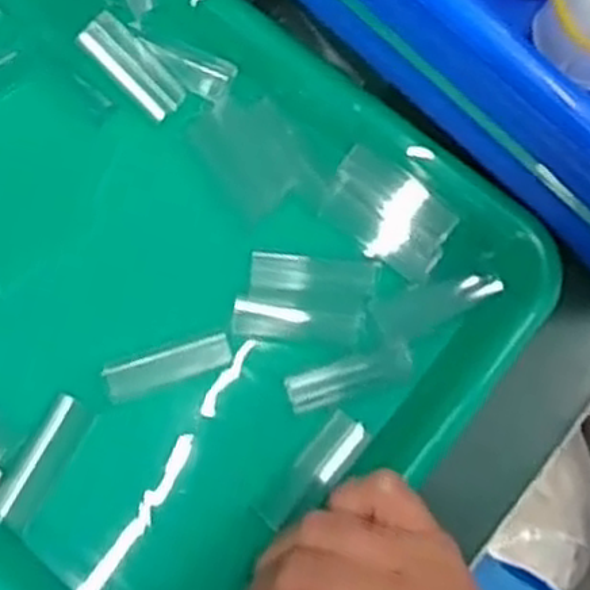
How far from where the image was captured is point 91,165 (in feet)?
1.34

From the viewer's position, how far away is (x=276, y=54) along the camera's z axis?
1.321ft

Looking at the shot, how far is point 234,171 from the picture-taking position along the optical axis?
0.41 metres

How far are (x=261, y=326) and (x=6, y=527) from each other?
12.9 centimetres

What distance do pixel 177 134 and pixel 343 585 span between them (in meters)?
0.20

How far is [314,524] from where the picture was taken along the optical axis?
1.161 feet

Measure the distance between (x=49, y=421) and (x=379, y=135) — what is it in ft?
0.60

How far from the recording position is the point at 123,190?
1.355 ft

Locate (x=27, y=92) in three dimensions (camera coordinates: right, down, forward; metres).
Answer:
(-0.121, -0.091, 0.402)

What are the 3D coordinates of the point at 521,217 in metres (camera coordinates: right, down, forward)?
(0.092, -0.033, 0.395)

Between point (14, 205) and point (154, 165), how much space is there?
65mm

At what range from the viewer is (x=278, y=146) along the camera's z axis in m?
0.41

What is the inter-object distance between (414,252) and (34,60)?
0.19 m

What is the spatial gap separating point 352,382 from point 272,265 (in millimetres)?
58

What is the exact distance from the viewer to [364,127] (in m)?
0.40

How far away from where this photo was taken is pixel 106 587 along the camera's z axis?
1.246ft

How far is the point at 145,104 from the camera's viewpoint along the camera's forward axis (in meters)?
0.41

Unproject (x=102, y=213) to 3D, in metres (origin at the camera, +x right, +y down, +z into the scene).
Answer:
(-0.087, -0.037, 0.412)
